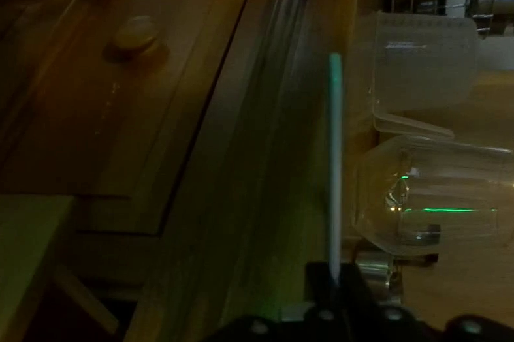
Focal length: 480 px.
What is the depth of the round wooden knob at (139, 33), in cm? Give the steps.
Physical size: about 4.2 cm
Edge pixels: (114, 46), (156, 25)
Apparent size = sqrt((156 - 114)^2 + (46 - 25)^2) = 47 px
Depth = focal length * physical size / apparent size = 480 * 4.2 / 47 = 42.9 cm
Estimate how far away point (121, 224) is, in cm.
31.6
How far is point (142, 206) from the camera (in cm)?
32.0
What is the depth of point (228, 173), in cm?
29.5
